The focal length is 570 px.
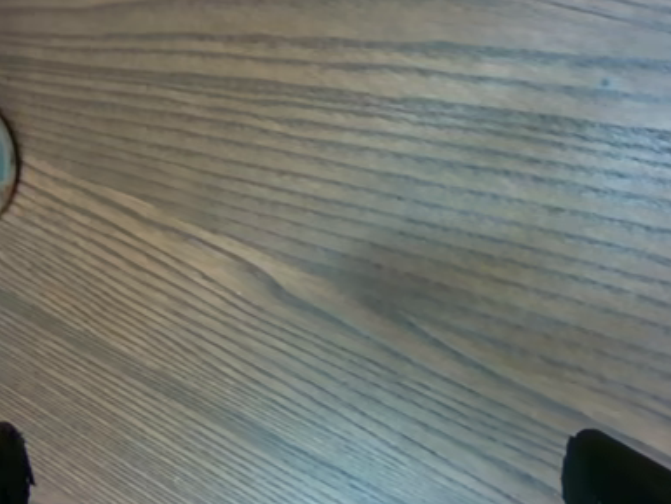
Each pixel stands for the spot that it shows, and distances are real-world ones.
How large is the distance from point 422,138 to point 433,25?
0.041 meters

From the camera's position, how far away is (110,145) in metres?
0.258

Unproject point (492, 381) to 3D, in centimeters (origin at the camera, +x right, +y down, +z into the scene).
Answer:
(5.8, 4.8, 21.4)

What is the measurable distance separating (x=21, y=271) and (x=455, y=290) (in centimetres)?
21.7

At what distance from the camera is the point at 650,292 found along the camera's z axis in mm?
194

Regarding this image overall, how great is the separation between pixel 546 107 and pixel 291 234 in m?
0.107

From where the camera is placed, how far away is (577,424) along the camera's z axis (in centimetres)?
20.6

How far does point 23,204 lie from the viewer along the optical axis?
0.911 feet

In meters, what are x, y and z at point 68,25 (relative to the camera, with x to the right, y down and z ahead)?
(-0.126, -0.107, 0.259)

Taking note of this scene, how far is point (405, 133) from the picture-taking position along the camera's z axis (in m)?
0.215

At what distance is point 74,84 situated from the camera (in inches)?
10.28

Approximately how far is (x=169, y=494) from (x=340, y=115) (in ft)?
0.632

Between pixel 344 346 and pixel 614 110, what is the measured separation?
0.130 m

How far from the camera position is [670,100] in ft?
0.614

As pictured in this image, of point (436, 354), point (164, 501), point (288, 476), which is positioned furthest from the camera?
point (164, 501)

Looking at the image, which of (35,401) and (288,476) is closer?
(288,476)

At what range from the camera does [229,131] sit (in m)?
0.238

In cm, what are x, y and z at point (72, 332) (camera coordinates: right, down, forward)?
(-13.2, 4.0, 27.6)

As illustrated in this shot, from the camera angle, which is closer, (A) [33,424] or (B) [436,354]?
(B) [436,354]

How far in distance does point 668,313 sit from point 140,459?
234 mm

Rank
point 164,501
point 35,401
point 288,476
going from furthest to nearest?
point 35,401 > point 164,501 > point 288,476

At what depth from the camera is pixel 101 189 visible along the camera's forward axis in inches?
10.30
